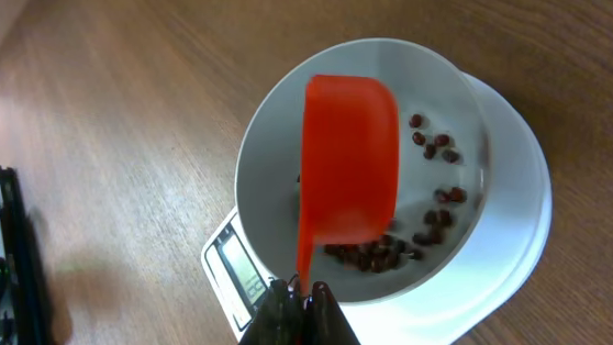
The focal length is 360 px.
i need the depth for the spot at pixel (563, 310)
Tell me briefly. -> It's roughly 17.5 centimetres from the lens.
Is there a round white bowl in view? -> Yes
Is the spot at pixel (478, 173) further back in the scene than the spot at pixel (7, 257)? -> No
Quick check: how far is the red plastic scoop @ (349, 159) from the spot at pixel (387, 110)? Tell me briefly. -> Roughly 2.1 centimetres.
